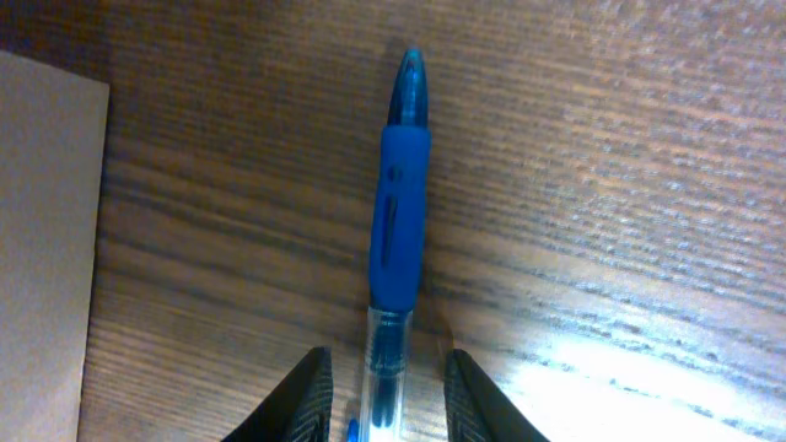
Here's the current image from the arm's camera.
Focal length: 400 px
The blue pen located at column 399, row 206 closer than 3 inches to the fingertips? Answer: Yes.
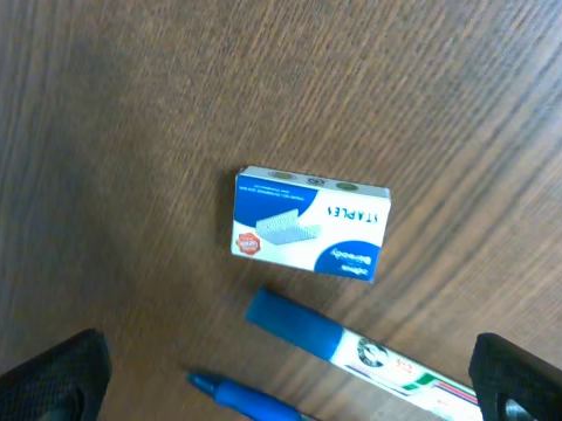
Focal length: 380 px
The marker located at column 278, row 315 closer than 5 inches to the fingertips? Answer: Yes.
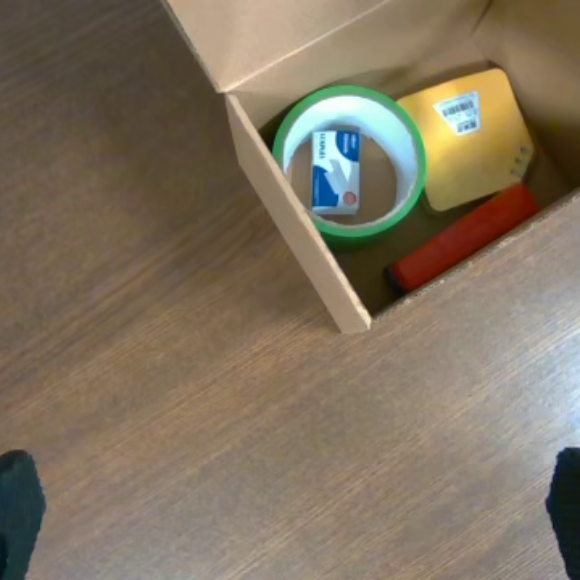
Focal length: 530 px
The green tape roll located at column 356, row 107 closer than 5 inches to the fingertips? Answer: No.
